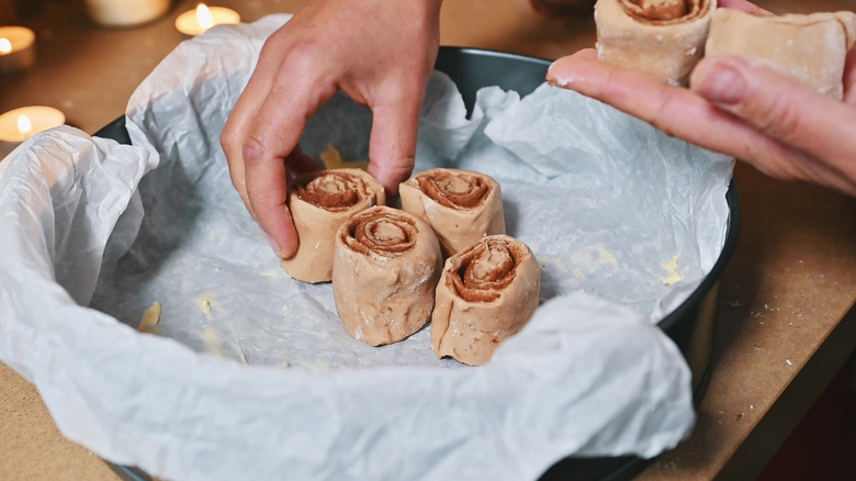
teleop here, will the unbaked cinnamon roll seen at (385, 275) fit between the pads at 2.2 cm open?
=> nope
